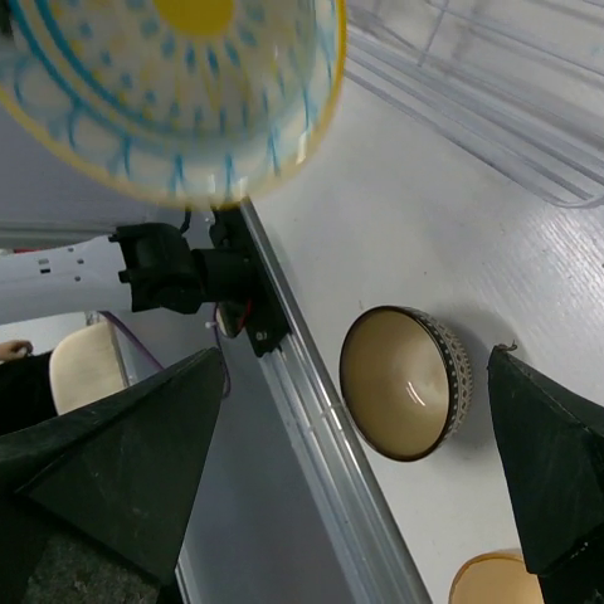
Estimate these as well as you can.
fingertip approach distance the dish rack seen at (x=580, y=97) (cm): 21
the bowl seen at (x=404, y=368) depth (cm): 41
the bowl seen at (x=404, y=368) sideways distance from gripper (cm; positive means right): +3
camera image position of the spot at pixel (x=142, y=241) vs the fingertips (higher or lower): higher
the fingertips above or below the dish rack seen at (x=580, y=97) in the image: below
